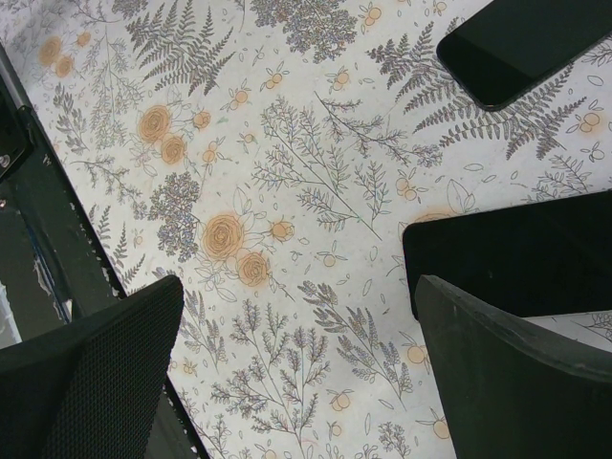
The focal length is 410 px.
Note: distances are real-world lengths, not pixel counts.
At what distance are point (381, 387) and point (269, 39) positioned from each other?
30.8 centimetres

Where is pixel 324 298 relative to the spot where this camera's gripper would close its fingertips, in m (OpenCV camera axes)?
(0.016, 0.031, 0.157)

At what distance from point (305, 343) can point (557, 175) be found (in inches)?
8.06

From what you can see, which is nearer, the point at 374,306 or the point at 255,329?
the point at 374,306

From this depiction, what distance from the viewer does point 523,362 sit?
0.258 ft

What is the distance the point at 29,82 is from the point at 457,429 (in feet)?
1.940

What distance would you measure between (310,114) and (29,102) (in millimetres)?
378

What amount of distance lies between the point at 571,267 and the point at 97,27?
1.724 ft

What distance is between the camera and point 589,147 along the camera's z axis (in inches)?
10.35

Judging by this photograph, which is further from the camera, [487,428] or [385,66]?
[385,66]

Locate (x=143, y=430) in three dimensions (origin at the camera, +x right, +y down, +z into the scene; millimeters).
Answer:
(-45, 56, 113)

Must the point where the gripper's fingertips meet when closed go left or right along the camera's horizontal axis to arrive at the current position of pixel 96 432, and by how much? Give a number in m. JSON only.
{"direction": "left", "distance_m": 0.043}

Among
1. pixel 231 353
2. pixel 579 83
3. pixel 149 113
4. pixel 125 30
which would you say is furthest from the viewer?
pixel 125 30

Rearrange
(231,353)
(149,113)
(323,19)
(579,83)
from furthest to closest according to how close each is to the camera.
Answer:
1. (149,113)
2. (323,19)
3. (231,353)
4. (579,83)

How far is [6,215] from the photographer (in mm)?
457

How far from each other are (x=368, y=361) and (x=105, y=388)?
22.0cm

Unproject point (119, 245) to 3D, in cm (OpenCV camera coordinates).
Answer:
(-17.8, 1.5, 39.1)

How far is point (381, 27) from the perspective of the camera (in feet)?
1.104

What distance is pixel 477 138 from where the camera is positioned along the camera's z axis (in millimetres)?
290

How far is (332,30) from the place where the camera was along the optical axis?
13.90 inches

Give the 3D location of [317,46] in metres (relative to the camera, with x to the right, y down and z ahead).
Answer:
(0.010, -0.157, 0.355)

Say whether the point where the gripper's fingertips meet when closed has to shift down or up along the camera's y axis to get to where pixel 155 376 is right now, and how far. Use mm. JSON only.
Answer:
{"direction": "down", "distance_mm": 23}

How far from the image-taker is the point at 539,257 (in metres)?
0.252

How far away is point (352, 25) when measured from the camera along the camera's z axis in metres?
0.346

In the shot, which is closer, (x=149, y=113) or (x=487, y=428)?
(x=487, y=428)

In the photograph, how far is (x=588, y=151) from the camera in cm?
26.3

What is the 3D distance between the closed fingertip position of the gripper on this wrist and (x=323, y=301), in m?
0.161
